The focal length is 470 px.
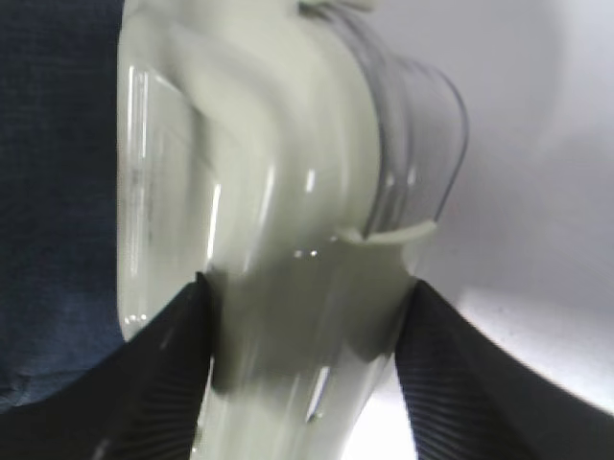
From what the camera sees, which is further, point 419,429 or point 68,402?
point 419,429

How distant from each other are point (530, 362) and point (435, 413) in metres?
0.043

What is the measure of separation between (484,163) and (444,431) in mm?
65

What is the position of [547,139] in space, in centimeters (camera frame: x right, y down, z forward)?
(5.4, -1.7, 10.7)

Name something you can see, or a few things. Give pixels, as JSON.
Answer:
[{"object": "box", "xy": [279, 192]}]

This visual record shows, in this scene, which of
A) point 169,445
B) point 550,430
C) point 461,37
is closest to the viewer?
point 550,430

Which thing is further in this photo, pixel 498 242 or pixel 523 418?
pixel 498 242

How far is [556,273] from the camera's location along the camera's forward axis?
11.2cm

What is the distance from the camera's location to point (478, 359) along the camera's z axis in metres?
0.081

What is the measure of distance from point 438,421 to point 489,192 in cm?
5.8

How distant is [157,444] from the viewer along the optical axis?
0.251 feet

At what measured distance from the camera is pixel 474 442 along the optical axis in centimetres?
7.2

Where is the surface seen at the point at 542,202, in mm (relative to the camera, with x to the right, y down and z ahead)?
(54, -2, 111)

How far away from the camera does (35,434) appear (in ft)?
0.198

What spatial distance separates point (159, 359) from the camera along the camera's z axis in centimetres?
8.1

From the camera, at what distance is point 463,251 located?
0.129 metres

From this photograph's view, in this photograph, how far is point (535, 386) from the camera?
7.3 centimetres

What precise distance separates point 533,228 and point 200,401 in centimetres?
8.7
